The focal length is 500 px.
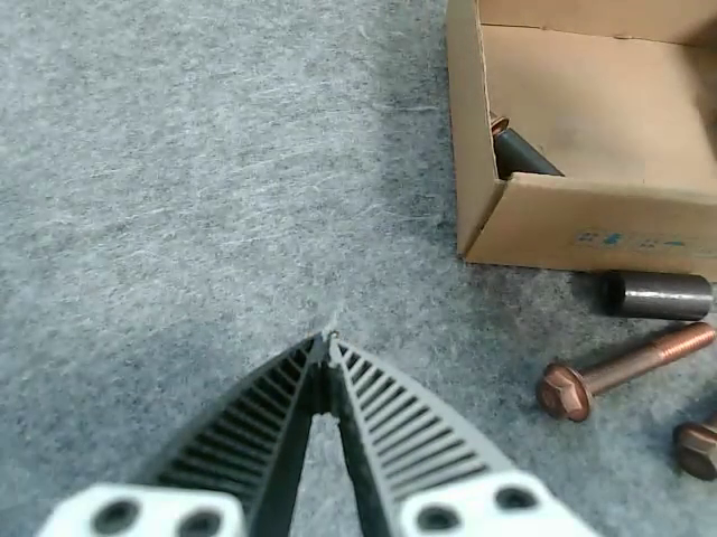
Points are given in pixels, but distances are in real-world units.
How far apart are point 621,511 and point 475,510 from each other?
0.12 m

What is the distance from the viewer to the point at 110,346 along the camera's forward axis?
0.18 metres

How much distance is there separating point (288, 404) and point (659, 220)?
138 mm

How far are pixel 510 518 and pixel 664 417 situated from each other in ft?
0.45

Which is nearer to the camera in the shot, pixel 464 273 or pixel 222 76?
pixel 464 273

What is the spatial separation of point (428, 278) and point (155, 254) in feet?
0.35

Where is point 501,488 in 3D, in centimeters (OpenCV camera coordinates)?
(2.2, 3.4, 7.8)

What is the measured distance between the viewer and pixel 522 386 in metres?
0.18

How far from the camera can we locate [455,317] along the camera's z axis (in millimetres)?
191

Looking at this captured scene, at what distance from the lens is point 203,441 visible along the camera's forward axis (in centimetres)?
9.1

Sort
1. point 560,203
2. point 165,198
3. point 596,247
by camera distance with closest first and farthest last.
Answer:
point 560,203, point 596,247, point 165,198

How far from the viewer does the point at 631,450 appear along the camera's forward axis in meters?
0.17

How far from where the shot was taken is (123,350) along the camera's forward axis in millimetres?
178

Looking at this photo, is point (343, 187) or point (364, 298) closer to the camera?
point (364, 298)

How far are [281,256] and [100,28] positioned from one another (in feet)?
0.53

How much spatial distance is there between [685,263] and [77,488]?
0.742 feet

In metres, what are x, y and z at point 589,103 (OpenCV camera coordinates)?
(0.112, -0.079, 0.244)

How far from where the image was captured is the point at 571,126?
0.24 meters

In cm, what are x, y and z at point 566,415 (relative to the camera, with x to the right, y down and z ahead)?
(6.9, 4.9, 16.7)

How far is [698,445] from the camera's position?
163 mm

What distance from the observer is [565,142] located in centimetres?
23.2

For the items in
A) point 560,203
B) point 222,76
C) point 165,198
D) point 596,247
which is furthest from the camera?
point 222,76

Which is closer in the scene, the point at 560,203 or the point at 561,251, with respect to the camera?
the point at 560,203
